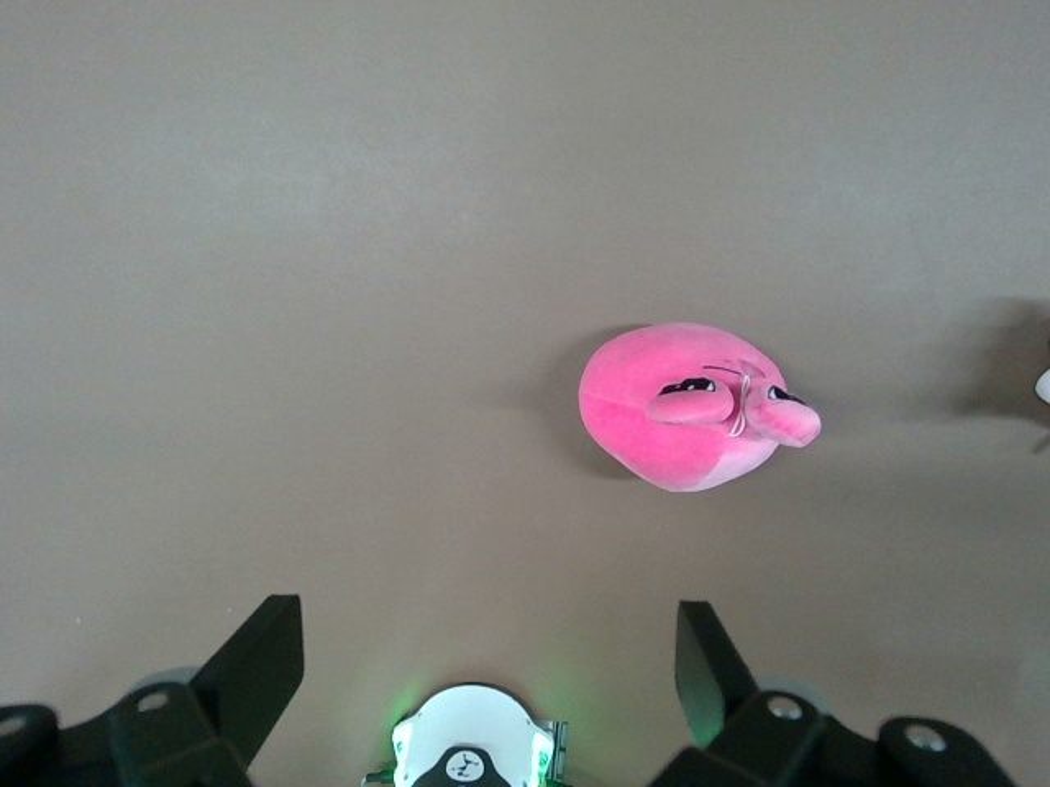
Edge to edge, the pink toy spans 16.5 cm.
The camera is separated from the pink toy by 45.4 cm.
